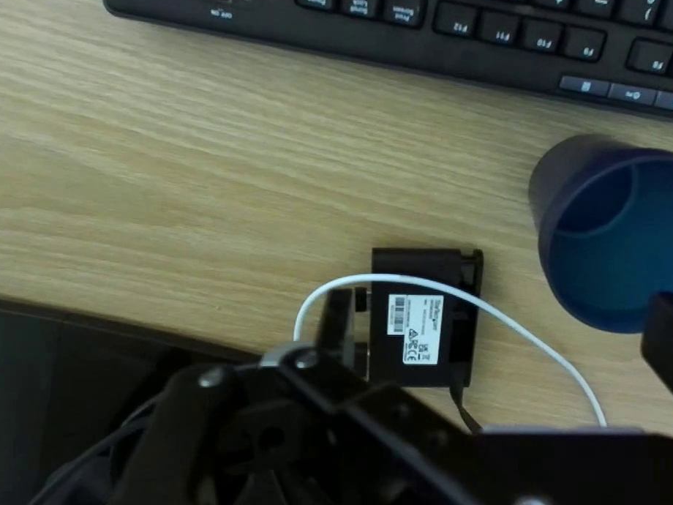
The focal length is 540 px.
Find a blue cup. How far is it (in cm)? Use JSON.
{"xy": [638, 214], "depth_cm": 27.5}
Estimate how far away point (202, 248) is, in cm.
30.6
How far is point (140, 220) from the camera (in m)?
0.300
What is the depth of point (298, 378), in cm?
10.9
